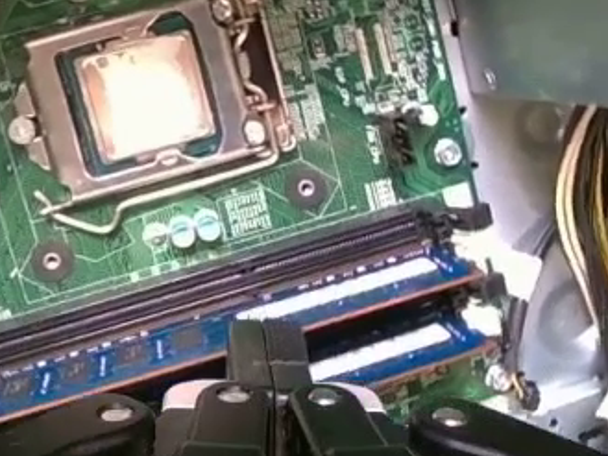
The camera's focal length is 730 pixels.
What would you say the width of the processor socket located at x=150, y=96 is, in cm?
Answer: The processor socket located at x=150, y=96: about 4.7 centimetres.
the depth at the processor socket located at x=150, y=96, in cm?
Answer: It's roughly 20.0 centimetres from the lens.
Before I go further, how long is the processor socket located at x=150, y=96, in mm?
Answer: Around 74 millimetres long.
